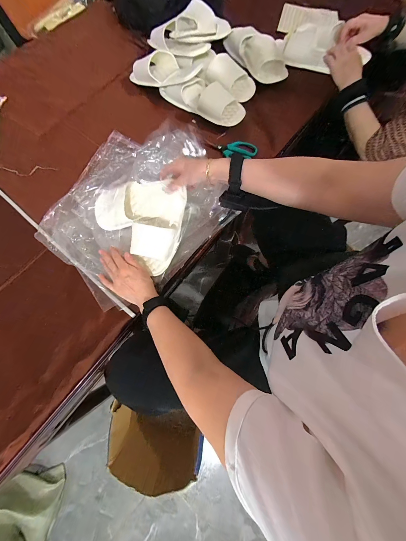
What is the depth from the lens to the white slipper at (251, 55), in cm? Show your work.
Edge pixels: (233, 28), (284, 79)
Actual size across the view ≈ 22.6 cm
Size in pixels = sqrt((284 - 233)^2 + (79 - 28)^2) = 72 px
Focal length ≈ 200 px
Depth = focal length * actual size / size in pixels = 200 * 22.6 / 72 = 62.8 cm
